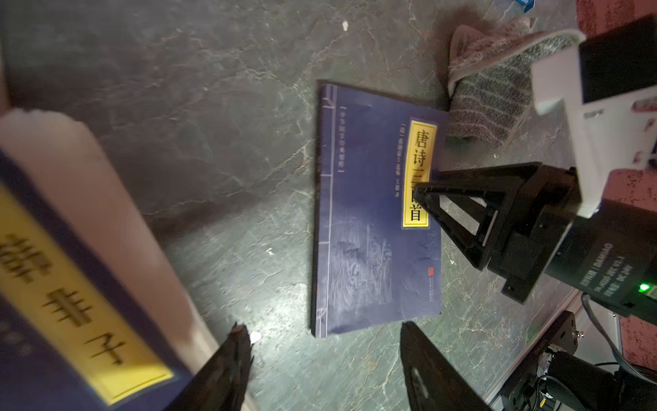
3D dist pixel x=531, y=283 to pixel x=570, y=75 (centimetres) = 11.9
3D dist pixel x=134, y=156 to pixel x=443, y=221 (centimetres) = 22.7
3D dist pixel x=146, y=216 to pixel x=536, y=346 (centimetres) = 51.2
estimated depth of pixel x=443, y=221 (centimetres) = 20.0
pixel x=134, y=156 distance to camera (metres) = 0.135
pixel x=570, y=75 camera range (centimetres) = 13.3
